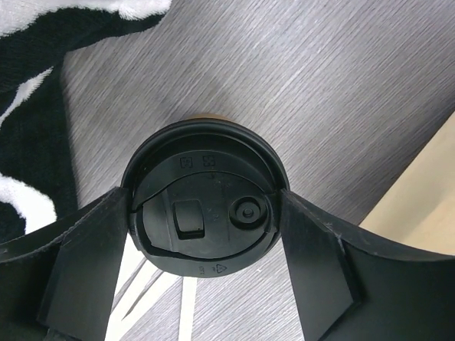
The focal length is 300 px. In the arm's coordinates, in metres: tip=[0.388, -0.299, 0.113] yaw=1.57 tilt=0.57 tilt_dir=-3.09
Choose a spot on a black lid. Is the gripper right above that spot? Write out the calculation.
Black lid: pixel (205, 179)
Going straight down, the gripper lands at: (203, 195)
Gap right in the image ≈ 0.001 m
Gap up in the image ≈ 0.011 m
Image right, in the arm's axes = (cos(yaw), sin(yaw)) = (cos(1.57), sin(1.57)) = (0.001, 1.000)
Image up, in the arm's axes = (-sin(yaw), cos(yaw)) = (-1.000, 0.001)
Move = gap right · image right + gap up · image up = 0.001 · (0.001, 1.000) + 0.011 · (-1.000, 0.001) = (-0.011, 0.001) m
New position = tip + move = (0.388, -0.299) + (-0.011, 0.001) = (0.377, -0.298) m
Length of the move = √((-0.011)² + 0.001²) = 0.011 m
Lined up (within 0.02 m)? 0.011 < 0.02, so yes
